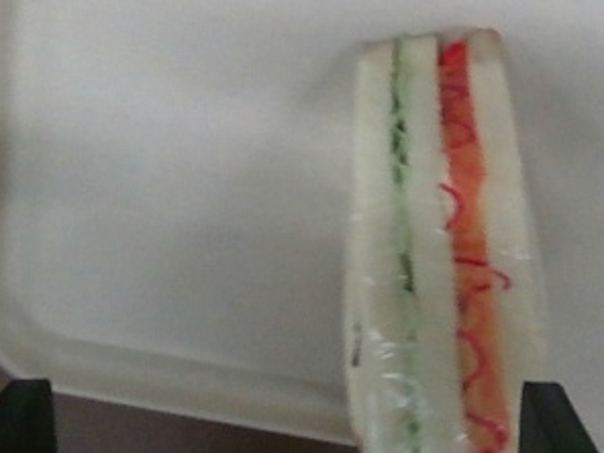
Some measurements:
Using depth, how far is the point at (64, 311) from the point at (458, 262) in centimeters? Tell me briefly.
Close to 16.9 cm.
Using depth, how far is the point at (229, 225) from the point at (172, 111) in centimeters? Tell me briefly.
Close to 4.8 cm.
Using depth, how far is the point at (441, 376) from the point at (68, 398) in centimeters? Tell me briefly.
Close to 18.5 cm.
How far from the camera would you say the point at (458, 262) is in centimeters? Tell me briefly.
23.0 cm or so.
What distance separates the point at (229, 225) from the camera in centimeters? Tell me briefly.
Looks like 30.1 cm.
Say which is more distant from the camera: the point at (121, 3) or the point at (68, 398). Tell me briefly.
The point at (68, 398) is more distant.
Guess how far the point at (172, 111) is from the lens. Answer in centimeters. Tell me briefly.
Estimated at 28.4 cm.
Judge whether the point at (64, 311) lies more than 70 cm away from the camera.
No
